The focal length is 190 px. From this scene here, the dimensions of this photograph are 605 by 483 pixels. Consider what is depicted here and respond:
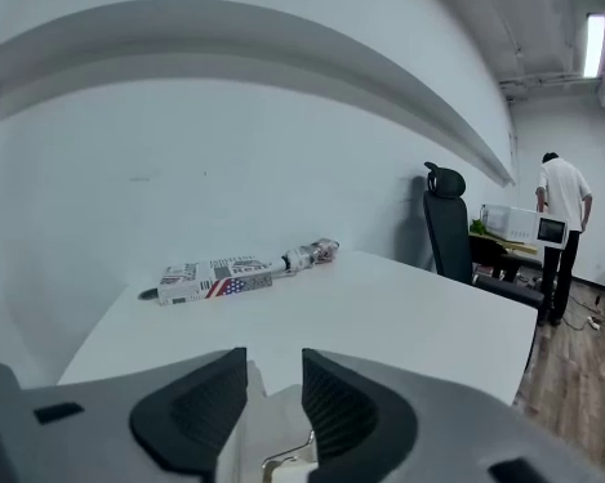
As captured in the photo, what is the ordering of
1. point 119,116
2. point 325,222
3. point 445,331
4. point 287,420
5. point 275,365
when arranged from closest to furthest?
point 287,420, point 275,365, point 445,331, point 119,116, point 325,222

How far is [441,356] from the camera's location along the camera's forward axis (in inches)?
8.69

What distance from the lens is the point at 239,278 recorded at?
407 mm

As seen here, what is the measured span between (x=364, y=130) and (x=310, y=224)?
0.472 meters

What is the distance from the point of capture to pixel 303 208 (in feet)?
2.164

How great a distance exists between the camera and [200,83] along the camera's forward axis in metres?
0.430

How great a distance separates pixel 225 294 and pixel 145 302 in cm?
18.9

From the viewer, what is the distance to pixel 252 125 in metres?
0.530

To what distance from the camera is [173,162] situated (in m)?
0.436

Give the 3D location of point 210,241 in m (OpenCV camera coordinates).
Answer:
(-0.261, -0.002, 0.517)

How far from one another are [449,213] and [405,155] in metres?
0.362

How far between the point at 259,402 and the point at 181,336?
0.573 ft

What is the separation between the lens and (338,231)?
0.751 meters

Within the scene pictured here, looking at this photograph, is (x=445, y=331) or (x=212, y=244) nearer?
(x=445, y=331)

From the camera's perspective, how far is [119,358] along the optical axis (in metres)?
0.176

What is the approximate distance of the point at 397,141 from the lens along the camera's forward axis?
0.878m

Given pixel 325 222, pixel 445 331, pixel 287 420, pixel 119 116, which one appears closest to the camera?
pixel 287 420

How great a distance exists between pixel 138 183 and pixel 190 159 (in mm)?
155

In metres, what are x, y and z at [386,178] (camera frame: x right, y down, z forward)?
(0.384, -0.287, 0.858)

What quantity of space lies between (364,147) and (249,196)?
528 mm

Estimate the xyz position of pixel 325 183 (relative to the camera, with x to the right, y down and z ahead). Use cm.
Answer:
(8.5, -20.7, 69.2)

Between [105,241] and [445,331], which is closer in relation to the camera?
[445,331]

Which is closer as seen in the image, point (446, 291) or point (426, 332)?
point (426, 332)
